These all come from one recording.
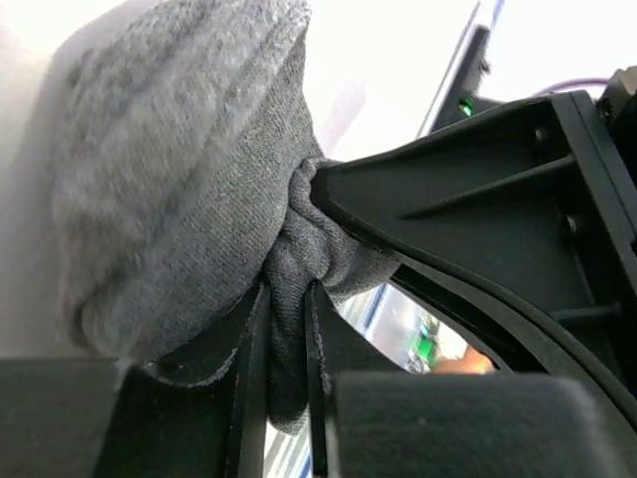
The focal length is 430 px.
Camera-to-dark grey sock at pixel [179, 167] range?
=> 0.099 m
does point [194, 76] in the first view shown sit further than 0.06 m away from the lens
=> yes
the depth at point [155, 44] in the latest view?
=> 0.087 m
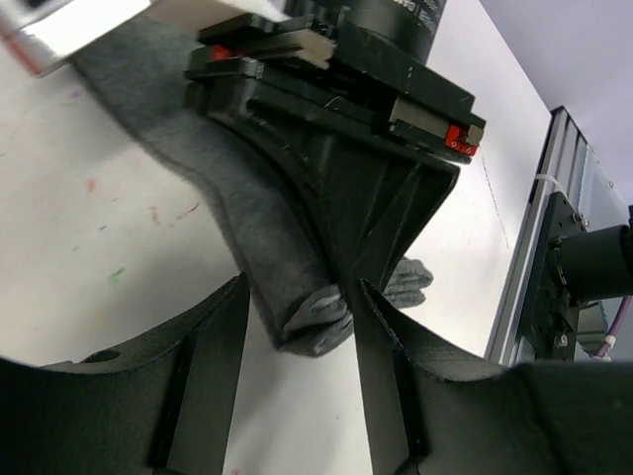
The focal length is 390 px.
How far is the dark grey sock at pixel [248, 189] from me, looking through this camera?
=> 0.193 m
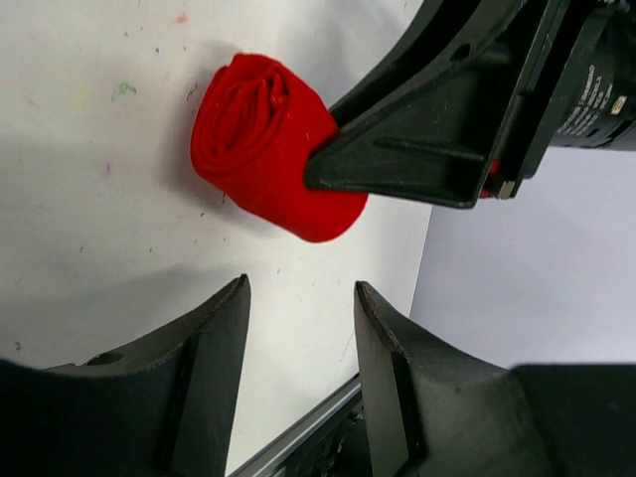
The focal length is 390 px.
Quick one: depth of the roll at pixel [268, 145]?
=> 0.132 m
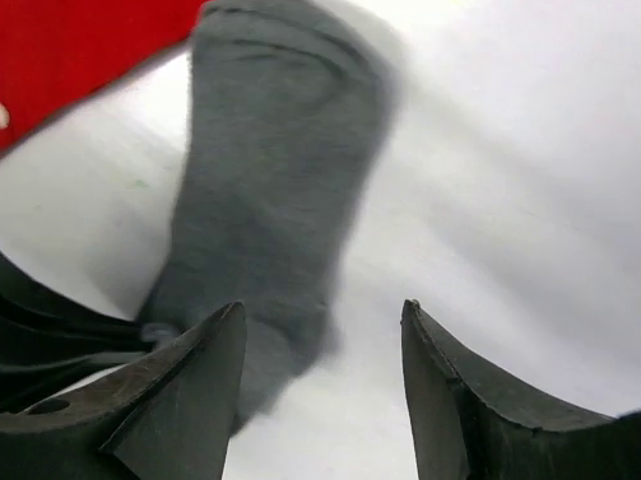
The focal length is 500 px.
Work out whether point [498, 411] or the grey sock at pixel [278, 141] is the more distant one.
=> the grey sock at pixel [278, 141]
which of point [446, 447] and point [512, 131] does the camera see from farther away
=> point [512, 131]
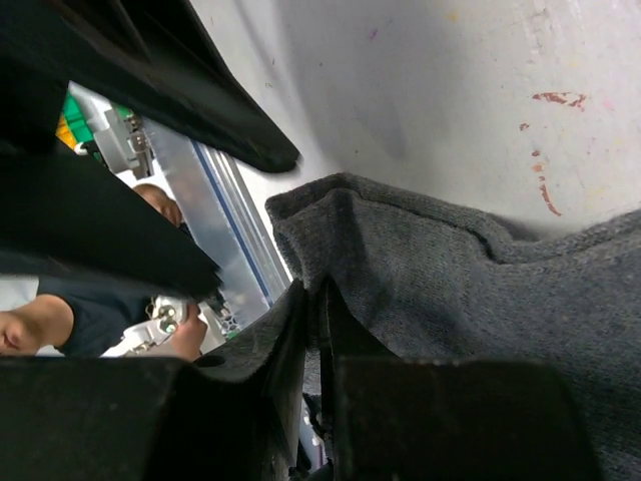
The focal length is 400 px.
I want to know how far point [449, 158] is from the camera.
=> 0.097 m
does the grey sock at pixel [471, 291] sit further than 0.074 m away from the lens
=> yes
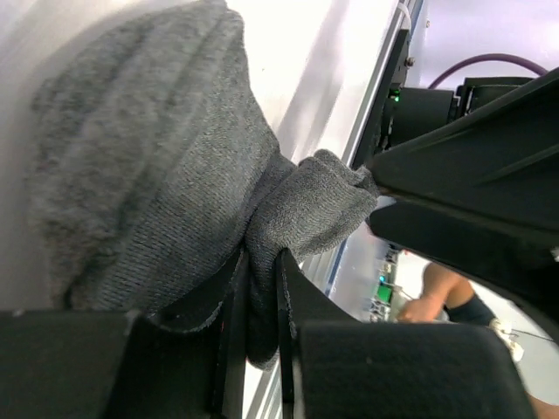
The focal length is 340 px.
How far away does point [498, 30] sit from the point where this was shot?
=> 0.522 m
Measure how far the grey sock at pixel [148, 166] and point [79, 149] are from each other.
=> 0.016 m
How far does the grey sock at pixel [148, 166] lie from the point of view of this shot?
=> 0.081 m
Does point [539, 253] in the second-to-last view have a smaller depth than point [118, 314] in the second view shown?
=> yes
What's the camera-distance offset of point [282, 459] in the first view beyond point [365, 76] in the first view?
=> 0.055 m
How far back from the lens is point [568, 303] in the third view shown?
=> 0.552 m
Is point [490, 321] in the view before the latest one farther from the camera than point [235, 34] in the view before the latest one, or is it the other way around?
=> point [235, 34] in the view before the latest one
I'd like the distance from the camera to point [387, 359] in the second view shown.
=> 0.078 m
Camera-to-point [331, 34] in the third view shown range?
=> 0.249 m
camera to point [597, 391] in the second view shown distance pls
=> 0.031 m
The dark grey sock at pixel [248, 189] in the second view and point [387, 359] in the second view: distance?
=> 0.134 m
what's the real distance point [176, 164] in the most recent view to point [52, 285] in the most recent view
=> 0.041 m
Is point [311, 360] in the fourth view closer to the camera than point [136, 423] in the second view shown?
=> no
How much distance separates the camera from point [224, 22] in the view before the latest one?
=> 0.184 m
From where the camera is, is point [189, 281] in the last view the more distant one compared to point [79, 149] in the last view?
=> yes
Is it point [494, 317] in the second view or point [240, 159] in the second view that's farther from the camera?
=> point [494, 317] in the second view
